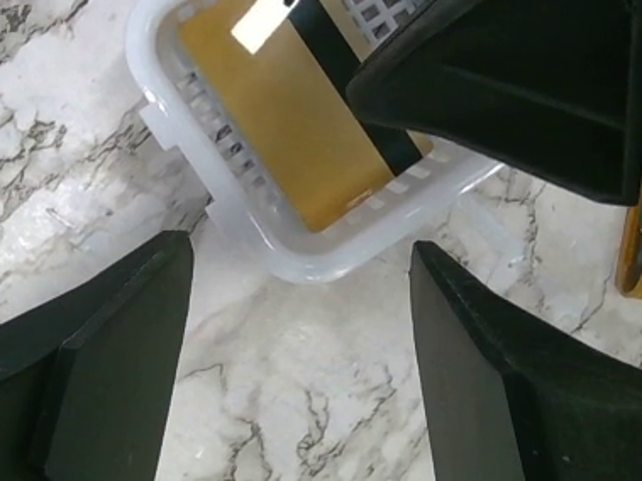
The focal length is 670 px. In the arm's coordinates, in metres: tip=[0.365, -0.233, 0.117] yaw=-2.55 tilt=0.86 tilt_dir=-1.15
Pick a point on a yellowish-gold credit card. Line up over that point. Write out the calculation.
Yellowish-gold credit card: at (276, 109)
Spot straight below the gripper: (263, 226)
Gap right in the picture ≈ 0.006 m
Gap up in the picture ≈ 0.039 m
Picture right, in the arm's axes = (cos(yaw), sin(yaw)) = (cos(-2.55), sin(-2.55)) = (-0.830, -0.558)
Picture up, in the arm's axes = (-sin(yaw), cos(yaw)) = (0.558, -0.830)
Move = gap right × picture right + gap up × picture up = 0.006 × (-0.830, -0.558) + 0.039 × (0.558, -0.830) = (0.017, -0.036) m
New position = tip + move = (0.365, -0.233) + (0.017, -0.036) = (0.382, -0.269) m
Length of the move = √(0.017² + (-0.036)²) = 0.040 m
Lined up before moving (within 0.02 m)? 0.040 ≥ 0.02, so no
